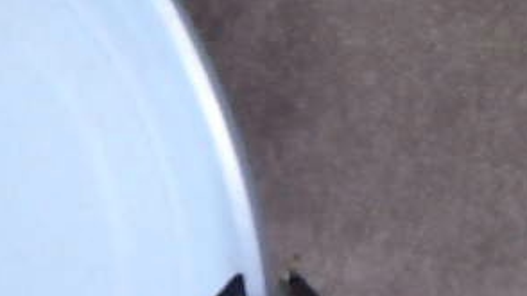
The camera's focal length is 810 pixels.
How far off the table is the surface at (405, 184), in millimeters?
0 millimetres

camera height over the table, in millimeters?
263 millimetres

